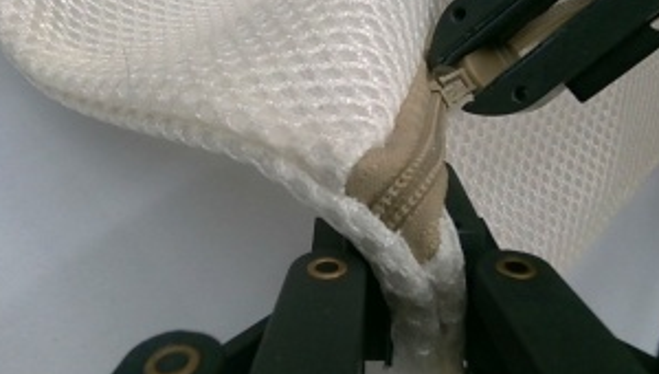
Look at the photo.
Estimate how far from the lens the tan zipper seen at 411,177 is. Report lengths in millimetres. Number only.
74
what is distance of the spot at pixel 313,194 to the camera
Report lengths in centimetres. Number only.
7.2
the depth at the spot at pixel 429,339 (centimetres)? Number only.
7.6
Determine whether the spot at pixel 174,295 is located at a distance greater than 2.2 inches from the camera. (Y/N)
Y
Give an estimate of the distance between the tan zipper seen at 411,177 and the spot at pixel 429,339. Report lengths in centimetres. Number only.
2.6
